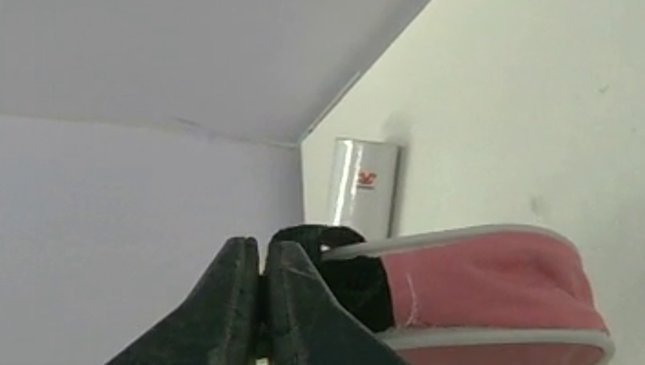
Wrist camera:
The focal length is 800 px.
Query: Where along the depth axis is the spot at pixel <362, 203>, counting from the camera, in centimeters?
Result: 81.3 centimeters.
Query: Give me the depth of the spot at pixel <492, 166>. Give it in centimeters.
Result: 67.0 centimeters.
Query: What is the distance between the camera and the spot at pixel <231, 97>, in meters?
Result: 0.994 meters.
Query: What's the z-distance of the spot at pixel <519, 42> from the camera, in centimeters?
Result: 65.2 centimeters.
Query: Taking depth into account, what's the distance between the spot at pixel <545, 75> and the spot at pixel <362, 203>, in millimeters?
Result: 257 millimeters.
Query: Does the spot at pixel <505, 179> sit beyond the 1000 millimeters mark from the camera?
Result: No.
